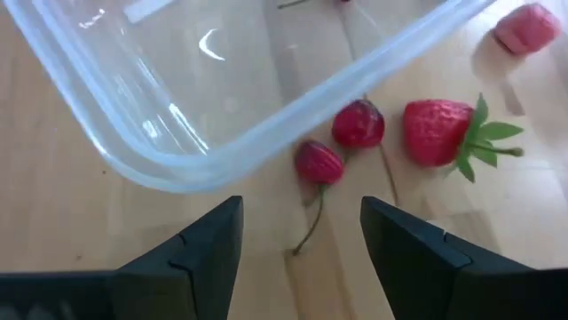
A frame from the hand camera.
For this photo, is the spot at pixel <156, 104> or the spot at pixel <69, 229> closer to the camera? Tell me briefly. The spot at pixel <69, 229> is the nearer one.
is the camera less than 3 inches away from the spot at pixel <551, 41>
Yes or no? No.
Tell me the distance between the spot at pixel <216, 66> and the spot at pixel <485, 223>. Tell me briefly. About 6.3 inches apart.
